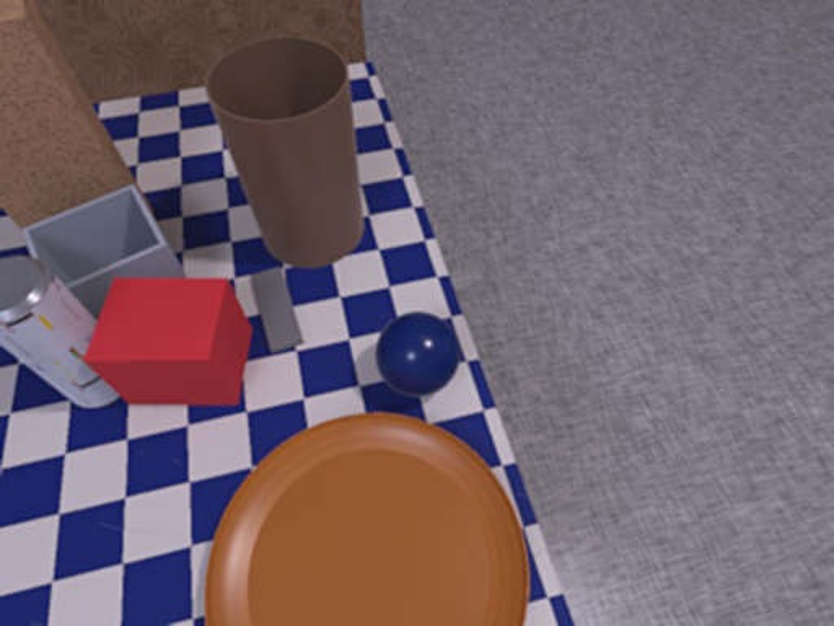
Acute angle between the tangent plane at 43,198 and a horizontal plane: 90°
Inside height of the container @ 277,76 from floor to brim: 16cm
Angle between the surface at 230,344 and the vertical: 0°
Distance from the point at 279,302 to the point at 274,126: 17cm
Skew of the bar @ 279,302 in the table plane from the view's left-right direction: 69°
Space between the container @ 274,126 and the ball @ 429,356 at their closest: 11cm
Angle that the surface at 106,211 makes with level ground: 90°
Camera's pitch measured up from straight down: 33°
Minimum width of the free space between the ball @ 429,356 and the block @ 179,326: 11cm
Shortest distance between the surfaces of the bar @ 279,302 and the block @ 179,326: 1cm
